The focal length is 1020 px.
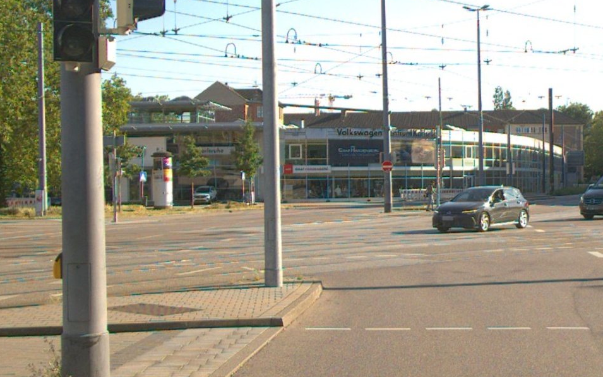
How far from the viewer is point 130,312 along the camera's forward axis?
40.2ft

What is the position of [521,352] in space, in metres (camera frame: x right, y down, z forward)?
(2.15, 1.53, 9.82)

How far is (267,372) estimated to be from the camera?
8727 millimetres

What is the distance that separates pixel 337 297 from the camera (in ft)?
47.3

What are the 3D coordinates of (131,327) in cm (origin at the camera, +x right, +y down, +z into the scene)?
(-182, 143, 1138)

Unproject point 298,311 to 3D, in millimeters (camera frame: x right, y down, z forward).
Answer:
(-34, 1405, 12308)

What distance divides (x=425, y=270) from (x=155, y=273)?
4955 millimetres

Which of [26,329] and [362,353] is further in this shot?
[26,329]

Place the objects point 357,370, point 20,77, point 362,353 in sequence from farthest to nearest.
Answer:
1. point 20,77
2. point 362,353
3. point 357,370

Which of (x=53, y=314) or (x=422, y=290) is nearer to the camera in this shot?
(x=53, y=314)

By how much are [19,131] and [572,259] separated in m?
58.8

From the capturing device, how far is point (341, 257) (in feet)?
73.3

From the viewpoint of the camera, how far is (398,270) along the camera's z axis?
61.7 feet

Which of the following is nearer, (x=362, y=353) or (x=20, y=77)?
(x=362, y=353)

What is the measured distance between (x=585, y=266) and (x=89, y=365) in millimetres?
13718

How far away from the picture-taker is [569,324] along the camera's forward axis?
11.6 metres

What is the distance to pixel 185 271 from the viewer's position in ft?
64.0

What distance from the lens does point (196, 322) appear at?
1144 cm

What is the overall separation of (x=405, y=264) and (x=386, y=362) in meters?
11.2

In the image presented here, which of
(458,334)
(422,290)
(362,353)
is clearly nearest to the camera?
(362,353)

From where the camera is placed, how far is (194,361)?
30.4 feet

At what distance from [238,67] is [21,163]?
165 feet

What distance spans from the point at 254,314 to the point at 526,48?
21000mm
